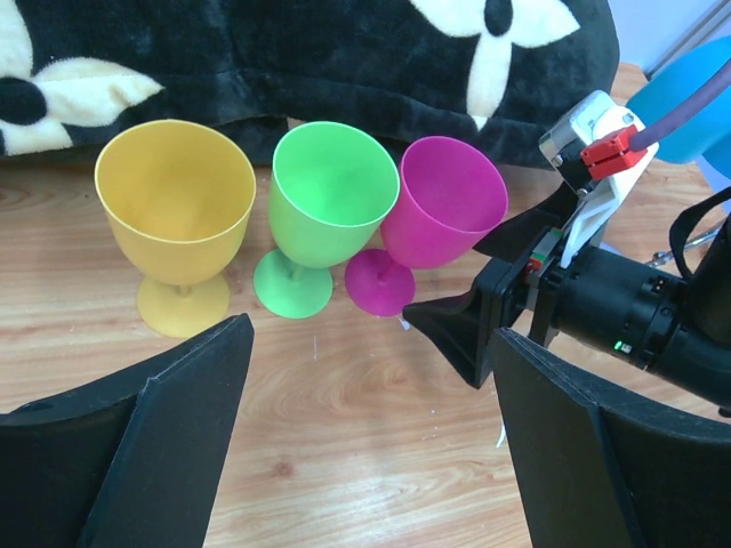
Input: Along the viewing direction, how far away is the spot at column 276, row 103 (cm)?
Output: 35 centimeters
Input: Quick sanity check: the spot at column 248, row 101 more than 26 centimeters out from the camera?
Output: yep
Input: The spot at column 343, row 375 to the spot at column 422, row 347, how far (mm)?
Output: 85 millimeters
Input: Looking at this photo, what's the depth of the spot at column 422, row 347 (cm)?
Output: 44 centimeters
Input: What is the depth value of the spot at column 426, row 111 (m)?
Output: 0.38 meters
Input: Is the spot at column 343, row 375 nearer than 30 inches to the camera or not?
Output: yep
